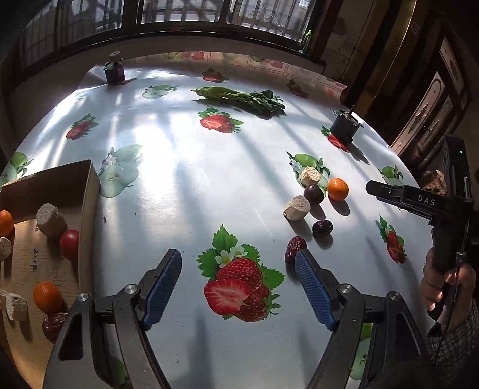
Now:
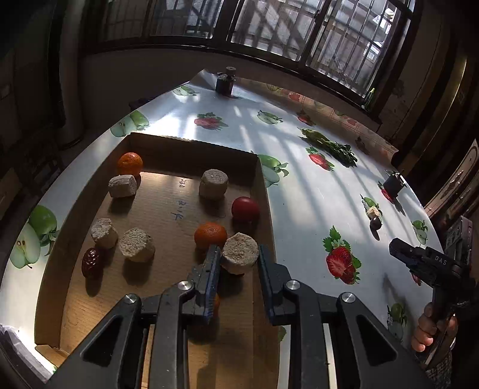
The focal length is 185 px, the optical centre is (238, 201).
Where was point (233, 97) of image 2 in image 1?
[124, 83]
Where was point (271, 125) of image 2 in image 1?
[158, 99]
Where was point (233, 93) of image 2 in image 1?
[126, 78]
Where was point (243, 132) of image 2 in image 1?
[113, 124]
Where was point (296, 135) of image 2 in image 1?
[191, 100]
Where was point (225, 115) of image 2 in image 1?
[102, 110]
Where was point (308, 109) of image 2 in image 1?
[217, 65]
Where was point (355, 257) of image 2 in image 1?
[270, 269]
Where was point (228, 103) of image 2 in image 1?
[114, 93]
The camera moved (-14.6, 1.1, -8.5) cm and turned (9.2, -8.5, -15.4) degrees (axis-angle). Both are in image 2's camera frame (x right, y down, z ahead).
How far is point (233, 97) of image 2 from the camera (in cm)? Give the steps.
Same point in image 1: (124, 83)
Lens distortion: too large to triangulate
Depth by eye ≈ 52.3 cm
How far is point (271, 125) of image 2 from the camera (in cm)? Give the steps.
Same point in image 1: (158, 99)
Lens distortion: too large to triangulate
Depth by eye ≈ 44.1 cm
